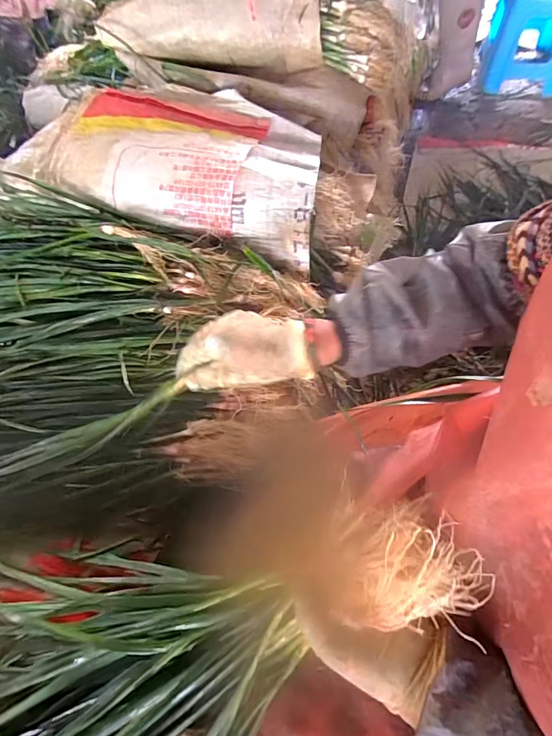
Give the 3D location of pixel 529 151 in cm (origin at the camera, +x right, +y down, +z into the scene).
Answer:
(86.0, -73.1, 129.9)

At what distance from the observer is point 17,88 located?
1603 millimetres

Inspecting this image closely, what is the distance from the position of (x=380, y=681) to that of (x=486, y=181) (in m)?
1.35

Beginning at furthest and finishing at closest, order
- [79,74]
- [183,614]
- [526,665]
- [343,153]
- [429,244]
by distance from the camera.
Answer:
1. [79,74]
2. [429,244]
3. [343,153]
4. [183,614]
5. [526,665]

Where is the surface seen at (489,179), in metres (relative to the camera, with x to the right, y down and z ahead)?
(0.664, -0.585, 1.200)

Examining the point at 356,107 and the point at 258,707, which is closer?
the point at 258,707

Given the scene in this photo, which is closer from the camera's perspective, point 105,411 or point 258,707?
point 258,707

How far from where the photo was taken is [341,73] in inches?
31.89

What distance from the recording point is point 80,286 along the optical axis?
1.765ft

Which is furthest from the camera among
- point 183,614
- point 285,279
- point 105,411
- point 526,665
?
point 285,279

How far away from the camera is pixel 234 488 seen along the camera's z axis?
0.50 meters

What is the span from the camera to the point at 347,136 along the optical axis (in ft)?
2.60

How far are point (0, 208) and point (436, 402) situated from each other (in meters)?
0.71

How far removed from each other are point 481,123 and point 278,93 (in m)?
1.07

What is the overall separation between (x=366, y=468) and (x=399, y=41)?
2.956 feet

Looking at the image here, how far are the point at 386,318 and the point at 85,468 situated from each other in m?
0.39

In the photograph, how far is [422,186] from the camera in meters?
1.24

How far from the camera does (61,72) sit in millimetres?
1350

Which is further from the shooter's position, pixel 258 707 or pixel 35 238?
pixel 35 238

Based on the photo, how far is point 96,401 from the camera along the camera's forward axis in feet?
1.69

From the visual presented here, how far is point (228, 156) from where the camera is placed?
58.1cm

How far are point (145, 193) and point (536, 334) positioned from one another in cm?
55.3

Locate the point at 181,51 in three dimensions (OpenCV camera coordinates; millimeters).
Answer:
(-189, -639, 800)
